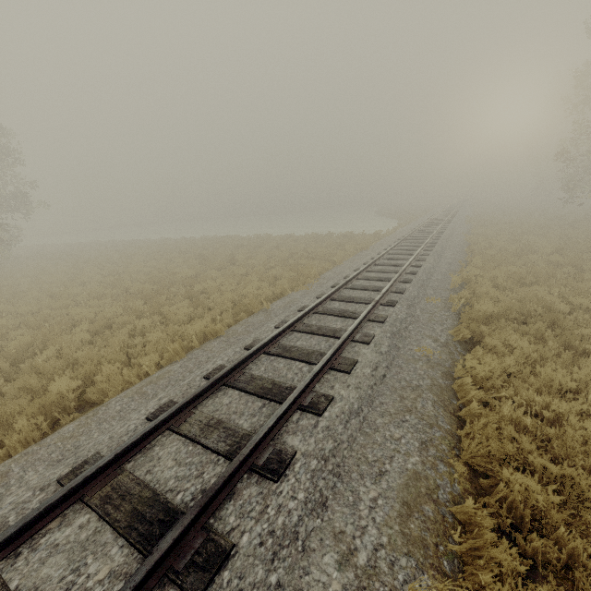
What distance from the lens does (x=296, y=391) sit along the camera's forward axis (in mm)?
4742

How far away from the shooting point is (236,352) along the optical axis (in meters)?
6.61

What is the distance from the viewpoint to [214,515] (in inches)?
125

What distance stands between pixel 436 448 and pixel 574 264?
12333 millimetres

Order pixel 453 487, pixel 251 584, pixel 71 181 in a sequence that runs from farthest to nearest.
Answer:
pixel 71 181, pixel 453 487, pixel 251 584

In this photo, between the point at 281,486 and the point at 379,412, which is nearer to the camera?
the point at 281,486

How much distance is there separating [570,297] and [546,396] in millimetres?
5202

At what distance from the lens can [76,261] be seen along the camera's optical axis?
2208 centimetres

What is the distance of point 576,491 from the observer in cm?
357

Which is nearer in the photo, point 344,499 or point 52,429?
point 344,499

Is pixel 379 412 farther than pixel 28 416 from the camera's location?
No

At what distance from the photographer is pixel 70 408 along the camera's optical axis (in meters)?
6.07

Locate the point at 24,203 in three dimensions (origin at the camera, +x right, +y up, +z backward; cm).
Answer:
(-2141, 726, -2334)

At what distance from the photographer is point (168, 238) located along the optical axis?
107ft

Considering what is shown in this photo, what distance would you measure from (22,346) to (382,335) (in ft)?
32.3

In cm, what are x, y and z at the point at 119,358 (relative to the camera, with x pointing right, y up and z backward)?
(-441, -159, -741)

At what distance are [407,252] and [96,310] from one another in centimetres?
1420

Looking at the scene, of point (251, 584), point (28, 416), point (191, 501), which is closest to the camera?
point (251, 584)

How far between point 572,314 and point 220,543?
33.9 feet

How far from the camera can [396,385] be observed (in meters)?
5.30
